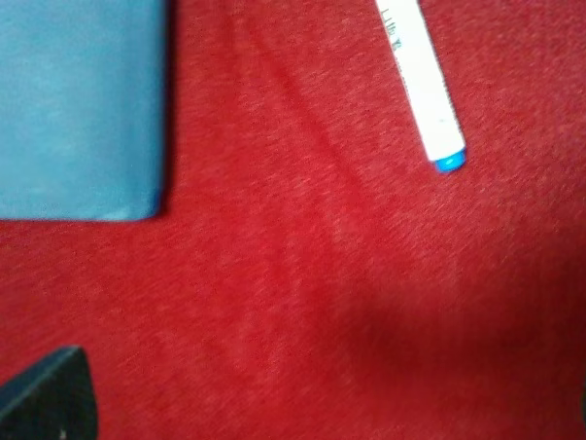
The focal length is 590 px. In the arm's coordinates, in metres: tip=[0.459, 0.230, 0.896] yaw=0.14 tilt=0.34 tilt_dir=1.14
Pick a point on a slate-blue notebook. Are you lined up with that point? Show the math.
Slate-blue notebook: at (83, 73)
Spot straight below the gripper: (262, 263)
Gap right in the image ≈ -0.070 m
Gap up in the image ≈ 0.083 m
Image right, in the arm's axes = (cos(yaw), sin(yaw)) = (cos(0.14), sin(0.14)) = (0.990, 0.140)
Image up, in the arm's axes = (-sin(yaw), cos(yaw)) = (-0.140, 0.990)
Move = gap right × image right + gap up × image up = -0.070 × (0.990, 0.140) + 0.083 × (-0.140, 0.990) = (-0.081, 0.072) m
Goal = tip + move = (0.459, 0.230) + (-0.081, 0.072) = (0.378, 0.302) m
Distance to move = √((-0.081)² + 0.072²) = 0.108 m
Lined up (within 0.02 m)? 0.108 ≥ 0.02, so no
